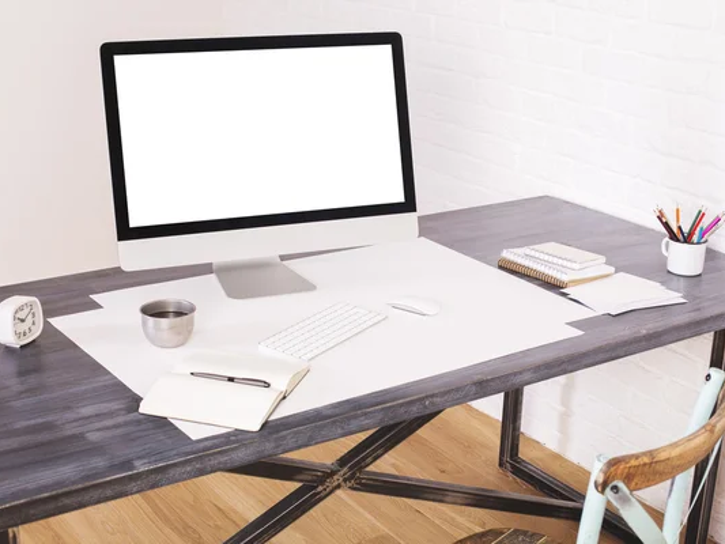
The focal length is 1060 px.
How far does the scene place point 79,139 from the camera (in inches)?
141

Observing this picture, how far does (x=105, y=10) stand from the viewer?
3.52m

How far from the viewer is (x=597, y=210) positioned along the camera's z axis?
2.56 m

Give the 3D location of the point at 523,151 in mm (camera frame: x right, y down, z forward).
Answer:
(412, -309, 2729)

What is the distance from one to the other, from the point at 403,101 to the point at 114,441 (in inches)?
37.9

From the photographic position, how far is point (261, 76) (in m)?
1.97

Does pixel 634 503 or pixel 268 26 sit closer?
pixel 634 503

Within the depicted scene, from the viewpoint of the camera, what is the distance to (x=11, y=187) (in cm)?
349

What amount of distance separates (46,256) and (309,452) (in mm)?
1338

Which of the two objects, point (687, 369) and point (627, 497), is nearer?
point (627, 497)

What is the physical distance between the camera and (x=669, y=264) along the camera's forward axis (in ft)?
7.05

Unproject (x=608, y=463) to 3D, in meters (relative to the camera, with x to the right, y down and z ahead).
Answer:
(0.27, 0.21, 1.19)

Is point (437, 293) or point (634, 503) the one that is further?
point (437, 293)

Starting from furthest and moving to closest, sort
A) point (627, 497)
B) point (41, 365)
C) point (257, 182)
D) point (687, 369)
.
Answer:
point (687, 369) → point (257, 182) → point (41, 365) → point (627, 497)

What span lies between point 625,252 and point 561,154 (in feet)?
1.41

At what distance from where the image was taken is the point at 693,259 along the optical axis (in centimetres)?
211

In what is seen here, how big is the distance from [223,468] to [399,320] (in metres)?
0.55

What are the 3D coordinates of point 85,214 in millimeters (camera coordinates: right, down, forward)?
(-961, -200, 3660)

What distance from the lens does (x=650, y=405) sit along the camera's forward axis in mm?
2551

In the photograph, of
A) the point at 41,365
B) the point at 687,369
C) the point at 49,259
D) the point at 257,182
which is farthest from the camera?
the point at 49,259

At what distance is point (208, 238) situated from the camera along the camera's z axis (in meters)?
1.94

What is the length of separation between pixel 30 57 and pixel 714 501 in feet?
8.05

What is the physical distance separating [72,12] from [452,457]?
1908 millimetres
